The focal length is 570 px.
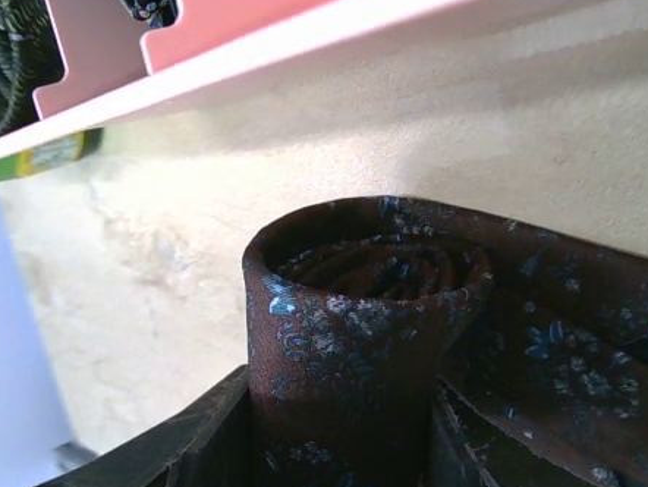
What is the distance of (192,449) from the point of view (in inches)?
3.59

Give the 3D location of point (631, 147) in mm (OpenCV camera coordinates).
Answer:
(72, -23, 131)

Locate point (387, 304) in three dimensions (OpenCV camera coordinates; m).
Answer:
(0.012, 0.011, 0.105)

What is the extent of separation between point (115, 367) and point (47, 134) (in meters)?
0.27

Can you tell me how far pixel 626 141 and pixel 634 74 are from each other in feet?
0.05

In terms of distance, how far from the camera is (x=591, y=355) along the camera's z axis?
13.6 cm

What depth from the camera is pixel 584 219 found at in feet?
0.47

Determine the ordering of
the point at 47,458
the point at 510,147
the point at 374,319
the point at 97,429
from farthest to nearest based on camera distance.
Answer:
the point at 47,458 > the point at 97,429 > the point at 510,147 > the point at 374,319

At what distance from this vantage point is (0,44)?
0.645 feet

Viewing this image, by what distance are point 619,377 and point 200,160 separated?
0.19 m

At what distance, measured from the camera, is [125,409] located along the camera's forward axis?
0.40 metres

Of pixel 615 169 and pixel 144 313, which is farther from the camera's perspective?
pixel 144 313

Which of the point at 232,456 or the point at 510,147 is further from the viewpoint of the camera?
the point at 510,147

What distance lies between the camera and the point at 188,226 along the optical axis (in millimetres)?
276

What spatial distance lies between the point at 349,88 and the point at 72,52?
8.0cm

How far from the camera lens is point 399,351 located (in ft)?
0.35

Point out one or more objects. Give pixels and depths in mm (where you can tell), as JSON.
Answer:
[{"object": "pink tray", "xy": [333, 22], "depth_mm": 79}, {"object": "maroon floral tie", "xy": [362, 316]}]

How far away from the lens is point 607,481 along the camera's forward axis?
13.9 cm
